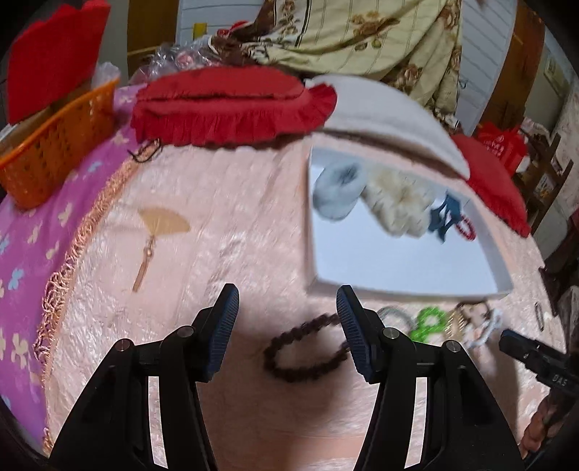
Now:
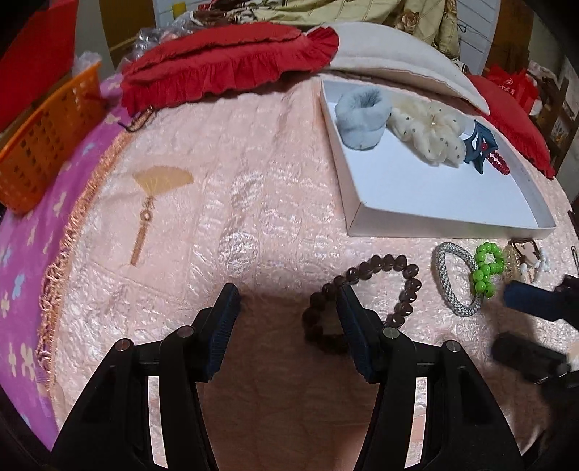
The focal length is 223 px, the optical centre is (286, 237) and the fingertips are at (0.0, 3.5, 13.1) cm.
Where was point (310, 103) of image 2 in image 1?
[297, 167]
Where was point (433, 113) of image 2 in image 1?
[407, 185]
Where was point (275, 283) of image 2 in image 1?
[245, 325]
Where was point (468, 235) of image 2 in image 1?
[412, 301]
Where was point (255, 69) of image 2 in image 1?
[255, 126]
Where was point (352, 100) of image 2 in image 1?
[332, 174]
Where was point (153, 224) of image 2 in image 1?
[154, 261]
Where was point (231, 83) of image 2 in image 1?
[232, 137]
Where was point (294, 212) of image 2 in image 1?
[267, 272]
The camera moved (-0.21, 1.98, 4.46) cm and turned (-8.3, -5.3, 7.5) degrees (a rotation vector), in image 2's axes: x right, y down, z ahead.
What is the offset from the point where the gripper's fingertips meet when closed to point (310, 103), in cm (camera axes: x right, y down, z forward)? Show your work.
In image 1: (297, 167)
Lens distortion: too large to triangulate
Depth by eye ≈ 22.7 cm
Right of the camera ≈ 2.8 cm
Down from the camera ≈ -15.7 cm
Offset = (right, down, depth) − fingertips = (2.8, -15.7, 22.7) − (0.0, 3.5, 13.1) = (2.8, -19.2, 9.6) cm
Between the fingers? no
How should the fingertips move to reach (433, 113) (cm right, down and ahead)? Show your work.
In image 1: (407, 185)
Lens distortion: too large to triangulate
Depth by eye ≈ 19.7 cm
Right of the camera ≈ 17.9 cm
Down from the camera ≈ -15.1 cm
Offset = (right, down, depth) − fingertips = (17.9, -15.1, 19.7) − (0.0, 3.5, 13.1) = (17.9, -18.6, 6.6) cm
Between the fingers? no
